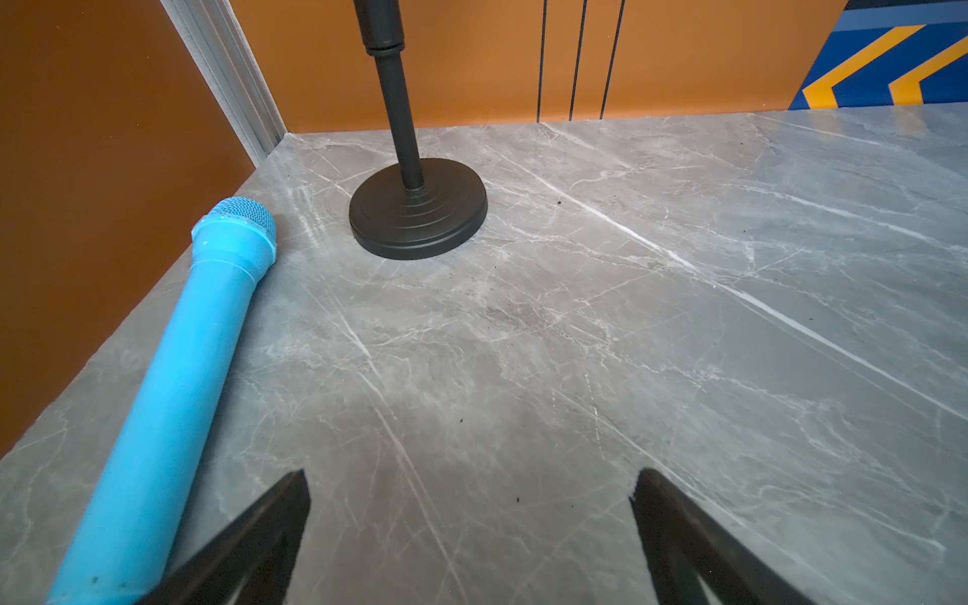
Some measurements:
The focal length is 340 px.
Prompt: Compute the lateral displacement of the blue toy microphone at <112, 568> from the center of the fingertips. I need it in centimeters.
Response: About 13.6 centimeters to the left.

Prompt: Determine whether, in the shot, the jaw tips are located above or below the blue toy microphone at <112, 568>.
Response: The jaw tips appear above the blue toy microphone at <112, 568> in the shot.

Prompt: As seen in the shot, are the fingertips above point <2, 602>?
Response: Yes.

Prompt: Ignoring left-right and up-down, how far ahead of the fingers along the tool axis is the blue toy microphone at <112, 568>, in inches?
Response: About 0.3 inches.

